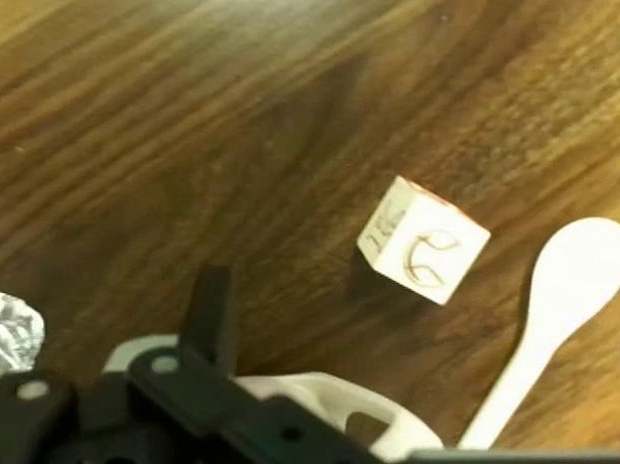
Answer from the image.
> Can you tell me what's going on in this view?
A wooden surface with dark and light grain fills the view, with a small white block and a pale spoon on the right. A bit of crumpled silver foil shows at the left edge. Black gripper parts reach in from the bottom, partly covering a whitish object with an opening in it.
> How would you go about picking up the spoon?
Grip it gently across its narrow handle and lift it straight up.
> Kindly provide the distance between the surface at (109, 22) and the surface at (312, 260).
11.1 cm.
> What's the depth to the tabletop near (131, 81)?
24.9 cm.
> So how far away from us is the spoon near (553, 316) in this picture?
29.9 cm.
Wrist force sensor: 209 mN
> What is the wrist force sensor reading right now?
The wrist force sensor reads 209 mN.
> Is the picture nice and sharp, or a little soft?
A little soft and grainy.
> distance from camera to the block near (421, 242)?
25.4 cm.
